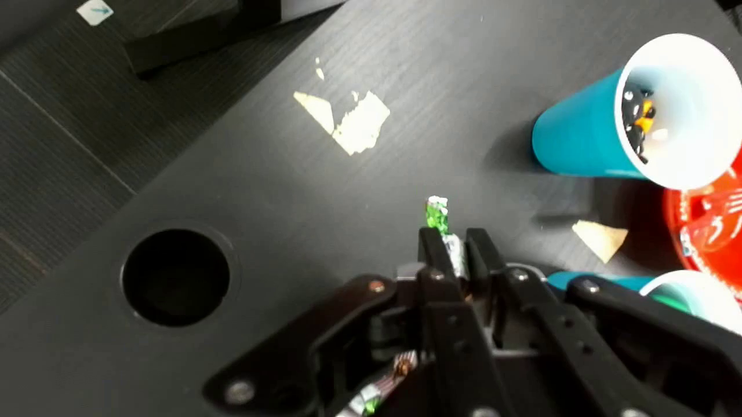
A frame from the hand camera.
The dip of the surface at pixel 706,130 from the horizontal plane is 76 deg.
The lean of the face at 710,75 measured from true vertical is 12 deg.
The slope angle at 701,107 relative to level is 78 deg.
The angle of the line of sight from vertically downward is 13 deg.
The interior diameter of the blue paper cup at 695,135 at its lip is 8.8 centimetres.
